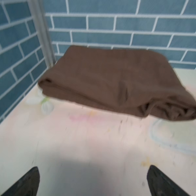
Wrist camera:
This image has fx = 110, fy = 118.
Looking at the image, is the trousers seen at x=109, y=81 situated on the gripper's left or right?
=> Right.
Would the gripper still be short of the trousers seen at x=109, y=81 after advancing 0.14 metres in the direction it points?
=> yes
